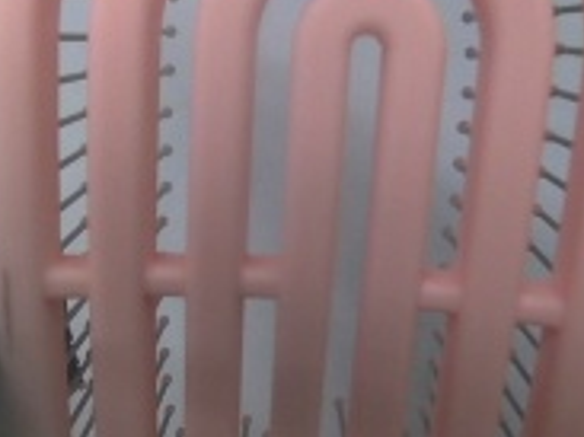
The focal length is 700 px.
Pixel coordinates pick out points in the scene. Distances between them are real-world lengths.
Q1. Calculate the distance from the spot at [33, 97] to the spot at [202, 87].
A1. 0.018m

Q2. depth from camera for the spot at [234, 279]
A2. 0.067m

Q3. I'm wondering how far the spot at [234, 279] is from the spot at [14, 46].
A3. 0.031m

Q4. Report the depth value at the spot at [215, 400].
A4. 0.070m

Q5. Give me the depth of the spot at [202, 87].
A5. 0.064m

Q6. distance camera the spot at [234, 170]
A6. 0.066m

